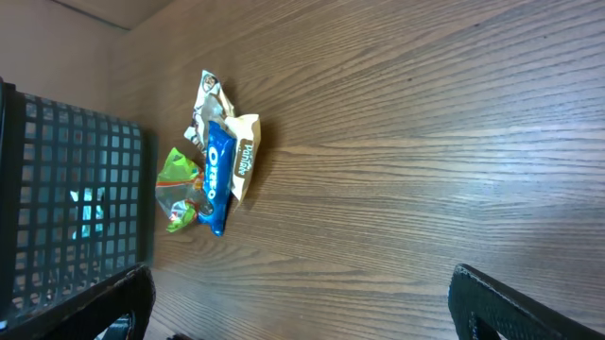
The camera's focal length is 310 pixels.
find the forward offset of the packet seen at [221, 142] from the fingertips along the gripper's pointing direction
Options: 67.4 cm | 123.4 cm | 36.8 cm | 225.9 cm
36.8 cm
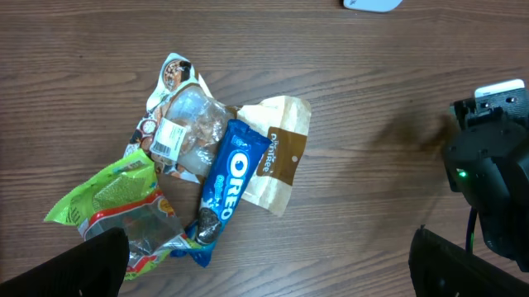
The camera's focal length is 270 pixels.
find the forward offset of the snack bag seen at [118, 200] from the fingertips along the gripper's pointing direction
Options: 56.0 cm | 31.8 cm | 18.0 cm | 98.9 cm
18.0 cm
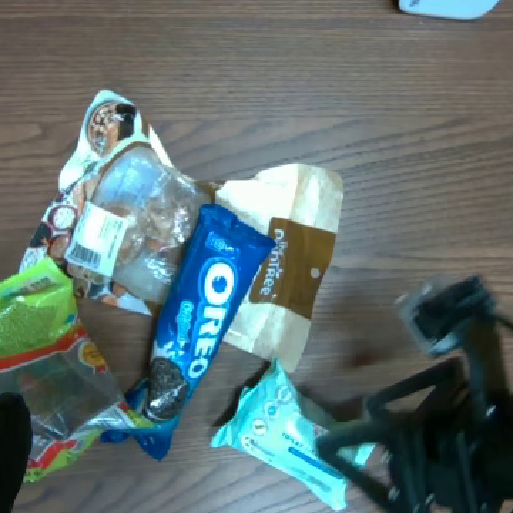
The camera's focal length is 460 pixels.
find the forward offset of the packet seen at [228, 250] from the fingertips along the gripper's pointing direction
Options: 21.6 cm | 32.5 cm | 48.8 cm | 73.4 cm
21.6 cm
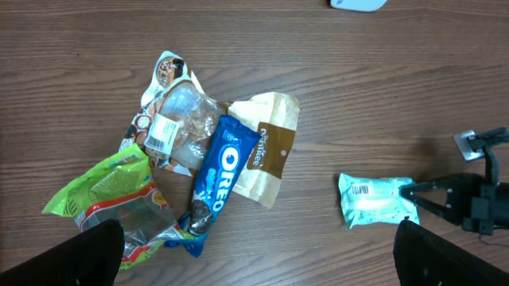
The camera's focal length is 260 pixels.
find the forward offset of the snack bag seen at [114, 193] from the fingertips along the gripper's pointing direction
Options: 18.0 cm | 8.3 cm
18.0 cm
